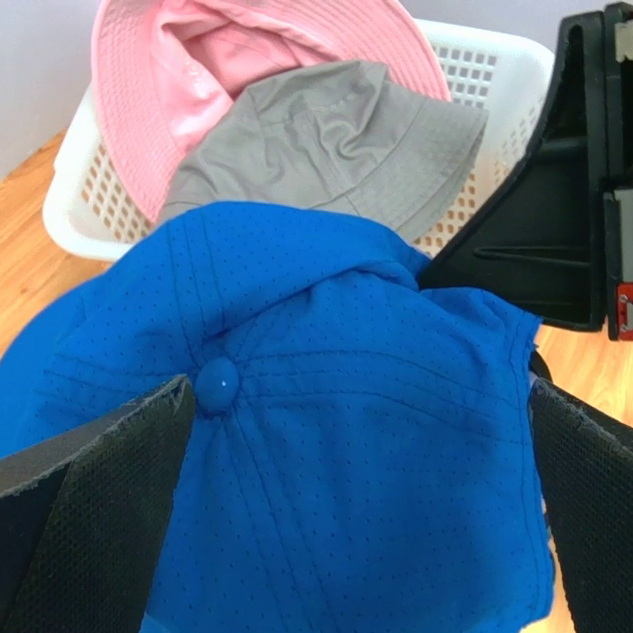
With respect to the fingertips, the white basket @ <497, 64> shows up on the right side of the frame.
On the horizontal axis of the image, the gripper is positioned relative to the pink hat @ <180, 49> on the right.
